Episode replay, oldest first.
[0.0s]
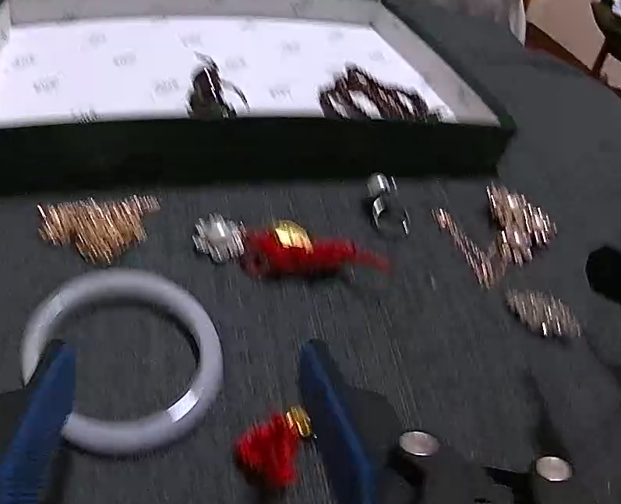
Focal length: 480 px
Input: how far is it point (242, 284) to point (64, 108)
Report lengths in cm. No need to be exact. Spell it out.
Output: sixteen centimetres
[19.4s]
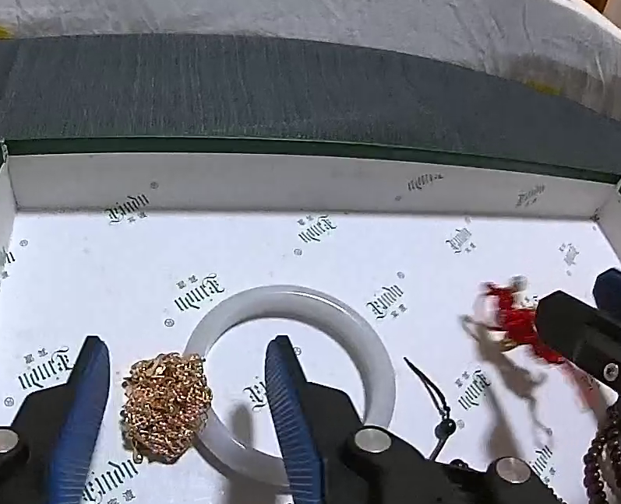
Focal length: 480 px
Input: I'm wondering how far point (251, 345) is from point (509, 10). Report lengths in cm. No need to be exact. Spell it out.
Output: forty-three centimetres
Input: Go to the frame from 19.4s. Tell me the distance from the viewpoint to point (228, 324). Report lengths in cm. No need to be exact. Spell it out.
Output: sixteen centimetres
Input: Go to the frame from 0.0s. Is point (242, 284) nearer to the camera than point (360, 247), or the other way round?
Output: point (242, 284)
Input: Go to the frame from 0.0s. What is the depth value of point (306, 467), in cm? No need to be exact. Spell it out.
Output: fifteen centimetres
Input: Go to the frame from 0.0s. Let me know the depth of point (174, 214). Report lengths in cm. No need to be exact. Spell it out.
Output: twenty-one centimetres
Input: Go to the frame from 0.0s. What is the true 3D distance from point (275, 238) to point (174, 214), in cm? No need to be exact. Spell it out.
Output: five centimetres
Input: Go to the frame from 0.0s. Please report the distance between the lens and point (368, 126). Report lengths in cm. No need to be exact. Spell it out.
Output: twenty-four centimetres
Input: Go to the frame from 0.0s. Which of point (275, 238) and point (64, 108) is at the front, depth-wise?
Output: point (275, 238)
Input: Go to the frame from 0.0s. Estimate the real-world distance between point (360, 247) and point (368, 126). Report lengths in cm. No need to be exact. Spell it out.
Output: six centimetres
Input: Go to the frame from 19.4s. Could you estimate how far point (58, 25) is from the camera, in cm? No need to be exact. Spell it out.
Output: thirty-one centimetres
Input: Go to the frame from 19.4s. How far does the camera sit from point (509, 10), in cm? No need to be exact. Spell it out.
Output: forty-one centimetres
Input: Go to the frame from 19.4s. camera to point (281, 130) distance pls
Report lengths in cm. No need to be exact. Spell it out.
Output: twenty-seven centimetres
